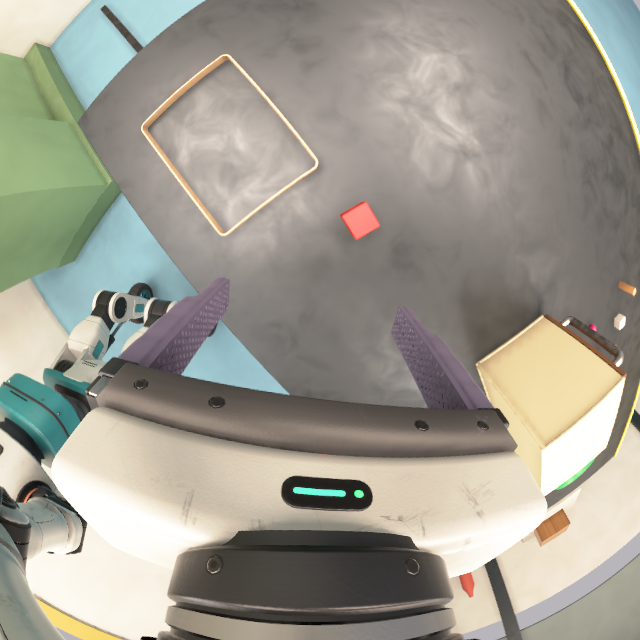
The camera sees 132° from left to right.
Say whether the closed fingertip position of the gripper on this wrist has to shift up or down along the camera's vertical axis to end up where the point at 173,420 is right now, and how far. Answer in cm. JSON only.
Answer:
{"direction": "down", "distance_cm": 3.5}

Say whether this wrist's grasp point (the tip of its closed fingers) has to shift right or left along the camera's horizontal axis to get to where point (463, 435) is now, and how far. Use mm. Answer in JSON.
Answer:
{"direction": "right", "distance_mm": 48}

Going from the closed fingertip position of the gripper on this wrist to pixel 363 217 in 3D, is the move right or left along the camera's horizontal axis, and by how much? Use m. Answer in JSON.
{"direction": "right", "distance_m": 0.058}

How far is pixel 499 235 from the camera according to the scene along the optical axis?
0.356 m

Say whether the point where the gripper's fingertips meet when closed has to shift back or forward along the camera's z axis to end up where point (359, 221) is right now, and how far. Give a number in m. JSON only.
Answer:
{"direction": "forward", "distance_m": 0.115}

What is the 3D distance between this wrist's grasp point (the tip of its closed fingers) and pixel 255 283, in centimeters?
20.1

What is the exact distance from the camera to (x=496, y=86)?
254 mm

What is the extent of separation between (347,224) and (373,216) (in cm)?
3.4

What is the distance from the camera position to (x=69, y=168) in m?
0.683

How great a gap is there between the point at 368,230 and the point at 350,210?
0.033m

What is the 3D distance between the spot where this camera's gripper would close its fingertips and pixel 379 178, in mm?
228

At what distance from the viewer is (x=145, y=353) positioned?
0.096 meters

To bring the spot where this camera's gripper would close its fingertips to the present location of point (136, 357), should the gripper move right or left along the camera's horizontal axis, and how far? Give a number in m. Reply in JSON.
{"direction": "left", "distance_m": 0.067}

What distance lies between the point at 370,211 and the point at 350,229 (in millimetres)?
34

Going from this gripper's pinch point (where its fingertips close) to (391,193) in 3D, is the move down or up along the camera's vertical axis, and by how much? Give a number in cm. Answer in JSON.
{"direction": "up", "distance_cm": 15.8}

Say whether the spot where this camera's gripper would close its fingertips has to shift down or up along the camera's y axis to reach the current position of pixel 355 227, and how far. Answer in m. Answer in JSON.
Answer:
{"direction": "up", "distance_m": 0.103}

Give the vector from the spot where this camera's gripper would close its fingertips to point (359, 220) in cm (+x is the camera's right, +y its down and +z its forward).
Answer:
(5.3, -11.1, 11.5)

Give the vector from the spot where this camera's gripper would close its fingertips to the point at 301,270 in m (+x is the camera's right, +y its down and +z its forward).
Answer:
(-0.020, -0.058, 0.170)

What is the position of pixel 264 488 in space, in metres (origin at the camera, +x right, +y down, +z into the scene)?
(-0.011, 0.034, 0.048)

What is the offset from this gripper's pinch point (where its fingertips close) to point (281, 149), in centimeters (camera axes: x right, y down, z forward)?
(-4.4, -20.9, 10.1)
